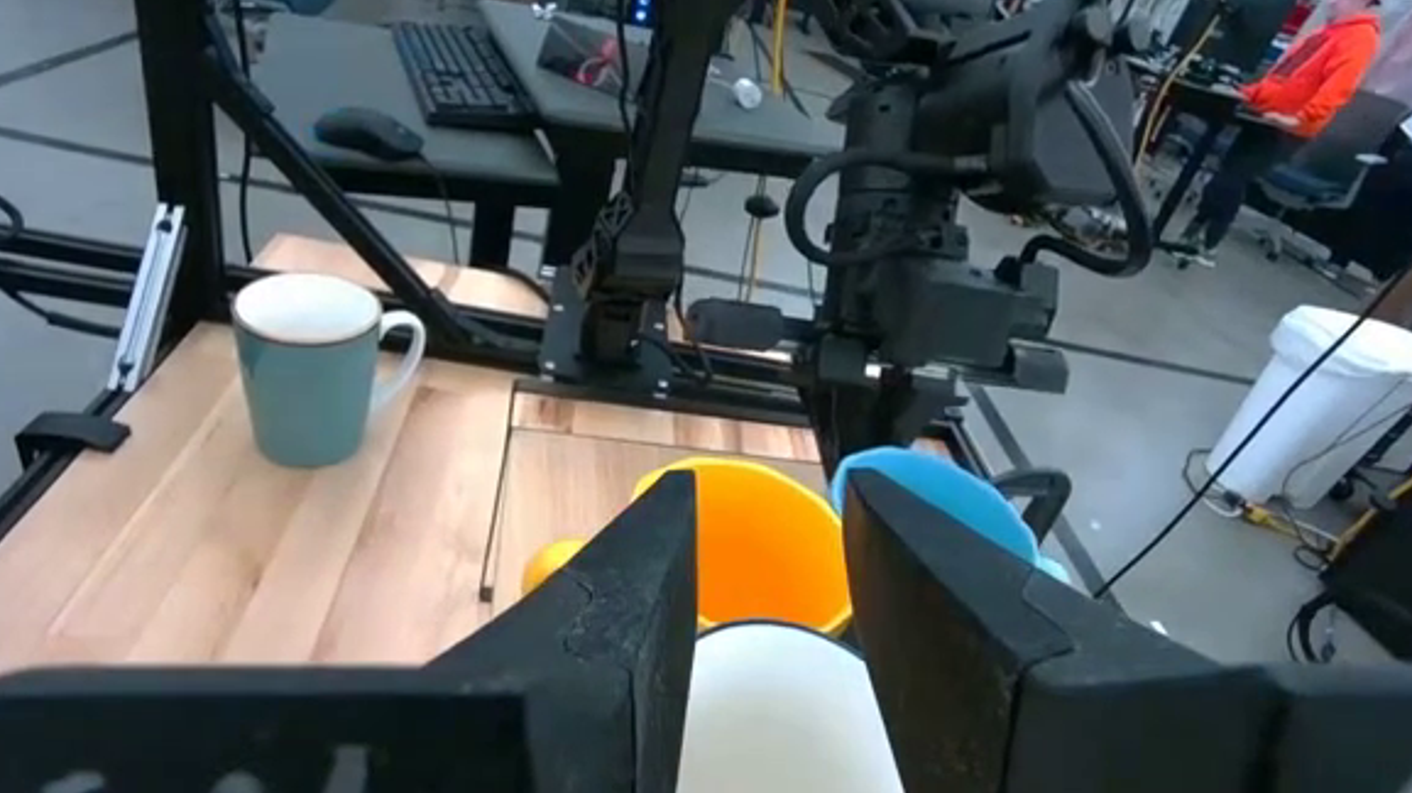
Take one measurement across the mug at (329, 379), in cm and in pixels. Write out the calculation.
Actual span ≈ 13.7 cm
Opposite edges: (329, 277), (329, 463)
Span in pixels = 463 - 277 = 186 px
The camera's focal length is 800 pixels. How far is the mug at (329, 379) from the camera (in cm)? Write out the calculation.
Depth = focal length * actual span / span in pixels = 800 * 13.7 / 186 = 58.9 cm
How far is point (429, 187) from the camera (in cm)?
96.6
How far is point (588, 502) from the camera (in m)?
0.422
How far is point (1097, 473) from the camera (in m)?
2.538
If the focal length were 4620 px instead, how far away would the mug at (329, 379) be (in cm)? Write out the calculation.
Depth = focal length * actual span / span in pixels = 4620 * 13.7 / 186 = 340.3 cm
